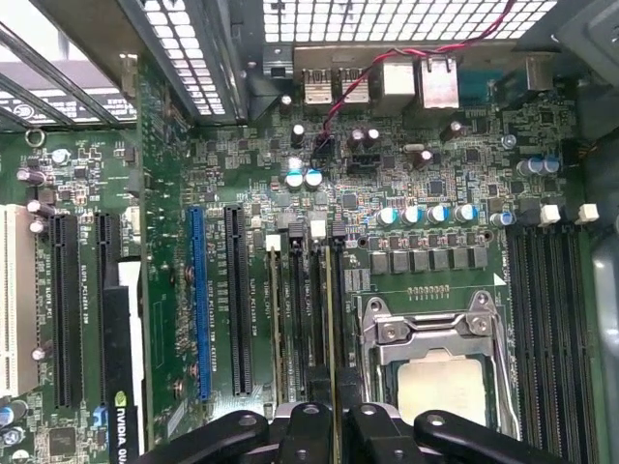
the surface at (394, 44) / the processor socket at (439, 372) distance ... 153 mm.
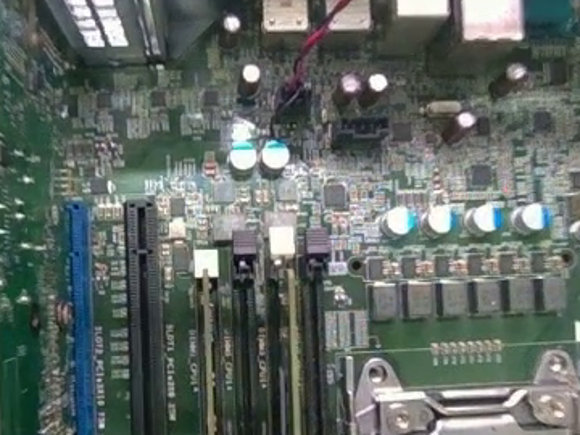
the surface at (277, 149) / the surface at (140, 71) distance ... 48 mm.
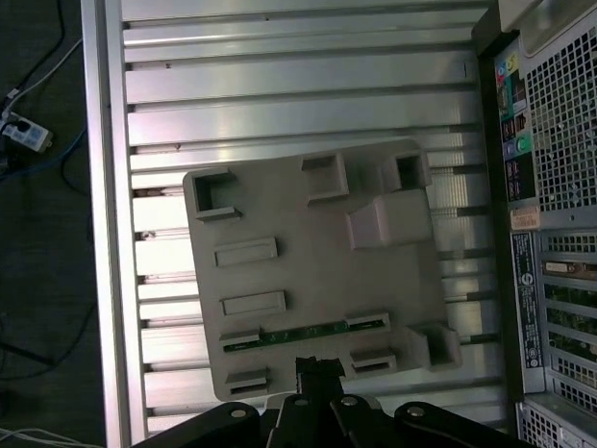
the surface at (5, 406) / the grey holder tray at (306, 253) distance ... 1300 mm.
